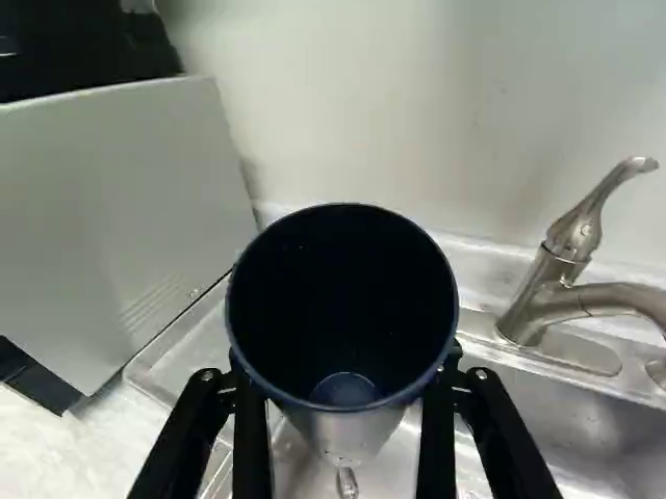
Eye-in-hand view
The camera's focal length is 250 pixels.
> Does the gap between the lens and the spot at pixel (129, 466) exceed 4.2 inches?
Yes
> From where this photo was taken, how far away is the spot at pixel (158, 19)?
12.2 inches
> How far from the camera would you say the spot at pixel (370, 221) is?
4.8 inches
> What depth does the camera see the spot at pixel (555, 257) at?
10.6 inches
